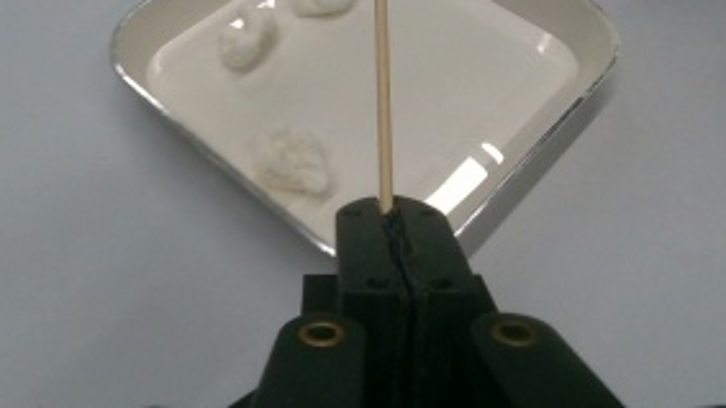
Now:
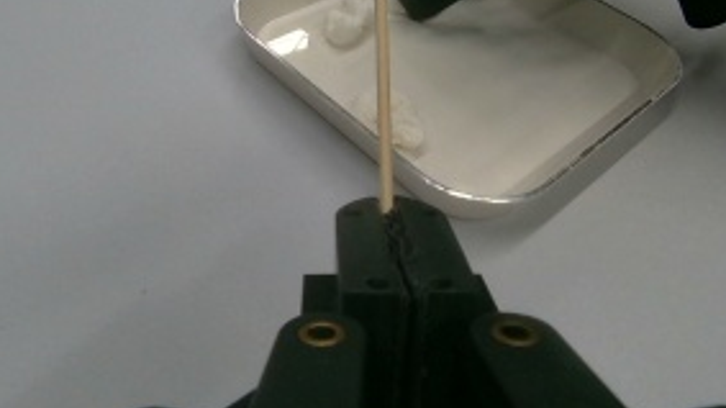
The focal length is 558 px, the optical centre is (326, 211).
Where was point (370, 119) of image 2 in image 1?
[268, 166]
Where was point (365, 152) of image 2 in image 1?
[265, 206]
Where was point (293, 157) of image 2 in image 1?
[192, 221]
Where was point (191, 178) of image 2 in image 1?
[81, 265]
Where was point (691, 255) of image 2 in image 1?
[632, 275]
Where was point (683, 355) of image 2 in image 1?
hidden
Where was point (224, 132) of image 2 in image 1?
[115, 200]
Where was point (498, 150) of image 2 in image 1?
[418, 176]
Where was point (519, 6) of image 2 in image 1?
out of view
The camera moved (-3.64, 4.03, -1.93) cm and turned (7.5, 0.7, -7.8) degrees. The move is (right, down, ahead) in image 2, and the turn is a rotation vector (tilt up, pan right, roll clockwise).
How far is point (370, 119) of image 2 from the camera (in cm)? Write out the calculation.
Match in image 1: (268, 166)
Lens distortion: small
Without the rotation = (268, 166) rotated by (-7.5, -0.7, 7.8) degrees = (263, 231)
Disparity in y = 231 - 119 = 112 px
Pixels from centre = 231 - 211 = 20 px
Depth = (focal length * move down - pixels from centre * move ahead) / disparity = (558 * 4.03 - 20 * (-1.93)) / 112 = (2248.74 - (-38.6)) / 112 = 2287.34 / 112 = 20.4 cm
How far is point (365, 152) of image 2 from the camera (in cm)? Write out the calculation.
Match in image 1: (265, 206)
Lens distortion: small
Without the rotation = (265, 206) rotated by (-7.5, -0.7, 7.8) degrees = (254, 270)
Disparity in y = 270 - 152 = 118 px
Pixels from centre = 270 - 211 = 59 px
Depth = (focal length * move down - pixels from centre * move ahead) / disparity = (558 * 4.03 - 59 * (-1.93)) / 118 = (2248.74 - (-113.87)) / 118 = 2362.61 / 118 = 20.0 cm
